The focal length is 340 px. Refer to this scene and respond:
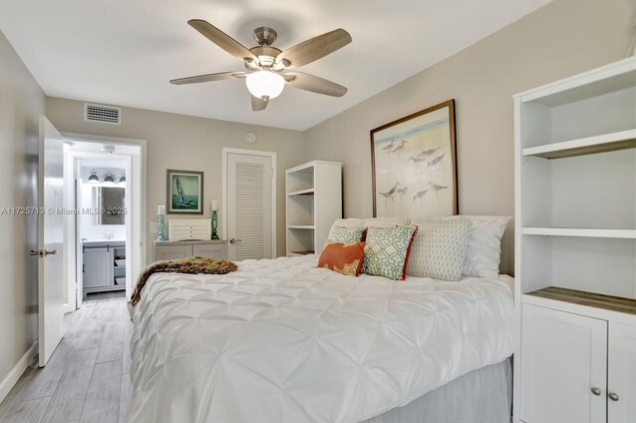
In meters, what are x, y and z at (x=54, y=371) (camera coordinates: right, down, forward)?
(-2.09, 1.27, 2.66)

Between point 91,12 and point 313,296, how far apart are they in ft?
7.37

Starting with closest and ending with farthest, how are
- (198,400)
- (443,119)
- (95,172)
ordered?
(198,400), (443,119), (95,172)

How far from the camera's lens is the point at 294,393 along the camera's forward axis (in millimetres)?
1095

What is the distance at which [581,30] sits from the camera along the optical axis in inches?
75.9

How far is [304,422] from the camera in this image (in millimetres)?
1076

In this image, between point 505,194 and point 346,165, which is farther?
point 346,165

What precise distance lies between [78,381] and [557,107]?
3.72m

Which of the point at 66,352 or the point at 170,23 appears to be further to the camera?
the point at 66,352

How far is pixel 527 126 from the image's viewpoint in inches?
72.7

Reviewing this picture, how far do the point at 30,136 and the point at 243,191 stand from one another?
2283 mm

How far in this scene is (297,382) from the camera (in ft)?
3.66

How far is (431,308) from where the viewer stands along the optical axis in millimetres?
1563

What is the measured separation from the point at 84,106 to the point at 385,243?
364 centimetres

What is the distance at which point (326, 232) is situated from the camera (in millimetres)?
3973

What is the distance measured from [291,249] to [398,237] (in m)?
2.55

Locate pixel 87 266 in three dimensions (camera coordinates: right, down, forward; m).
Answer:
(-3.65, 0.87, 5.30)

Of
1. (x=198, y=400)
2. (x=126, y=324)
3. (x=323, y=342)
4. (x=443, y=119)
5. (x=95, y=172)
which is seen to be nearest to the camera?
(x=198, y=400)

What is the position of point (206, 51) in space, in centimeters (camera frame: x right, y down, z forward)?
(-86, -123, 259)

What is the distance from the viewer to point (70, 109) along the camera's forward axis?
12.0 feet

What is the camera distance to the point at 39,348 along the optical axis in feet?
8.86

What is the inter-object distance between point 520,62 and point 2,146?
3.58 metres

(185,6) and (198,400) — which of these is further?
(185,6)
